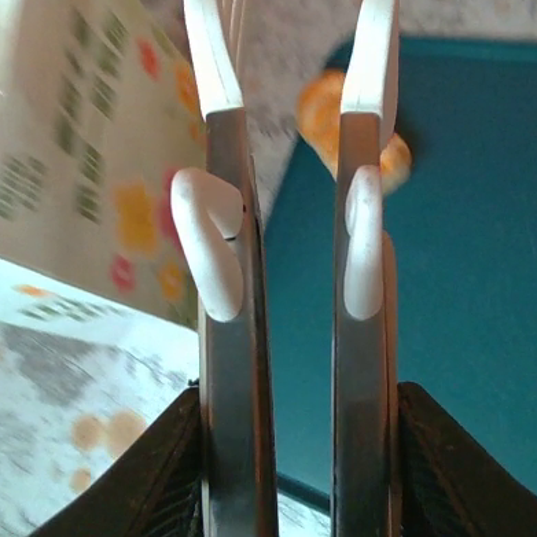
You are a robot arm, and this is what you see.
Which half, bottom or top, does the teal tray near column 518, row 219 occupy after the frame is given a three-quarter turn anticlockwise?
=> bottom
If the camera pans left, will the paper bag near column 24, row 113 drift toward the middle of the frame?
=> yes
To set a cup down right next to the paper bag near column 24, row 113, which side of the image should it go on, right or left?
=> left
